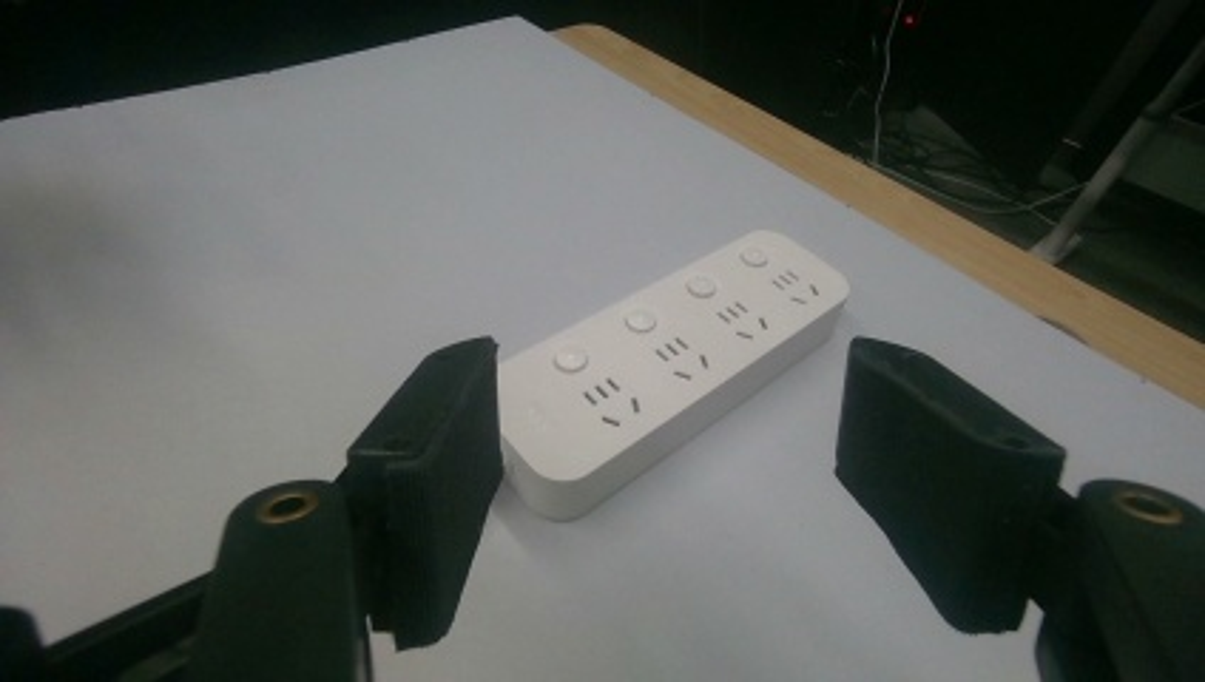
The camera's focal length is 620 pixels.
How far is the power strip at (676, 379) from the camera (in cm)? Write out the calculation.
True span ≈ 7.1 cm
Opposite edges: (622, 302), (708, 423)
Span in the image = √((708 − 622)² + (423 − 302)²) = 148 px
Depth = focal length × true span ÷ span in the image = 620 × 7.1 ÷ 148 = 29.7 cm
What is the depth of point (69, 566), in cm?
22.8
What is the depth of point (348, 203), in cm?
39.6
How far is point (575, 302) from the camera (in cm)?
35.2
